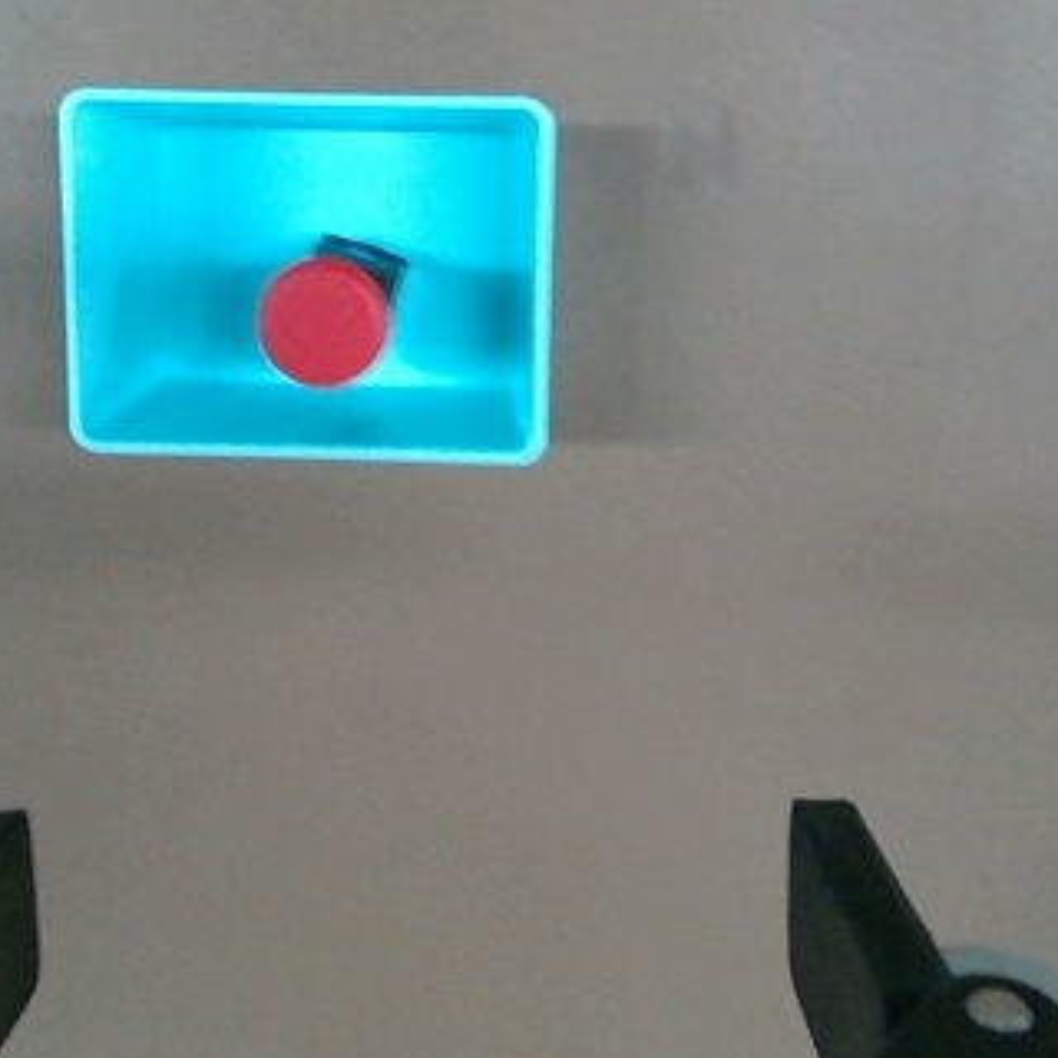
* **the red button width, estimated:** 4 cm
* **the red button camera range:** 37 cm
